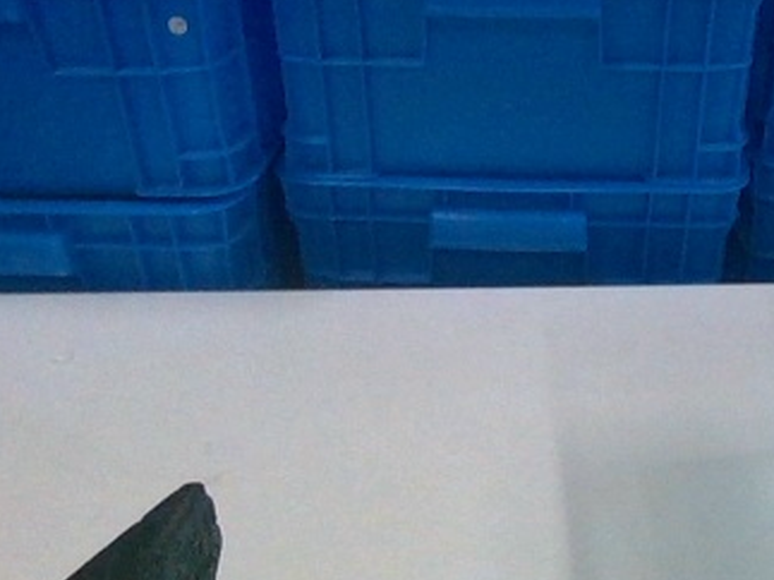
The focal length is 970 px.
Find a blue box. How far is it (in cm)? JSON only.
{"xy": [576, 51], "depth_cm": 58.4}
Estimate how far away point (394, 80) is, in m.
0.596
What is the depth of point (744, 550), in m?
0.422
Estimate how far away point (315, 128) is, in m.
0.614
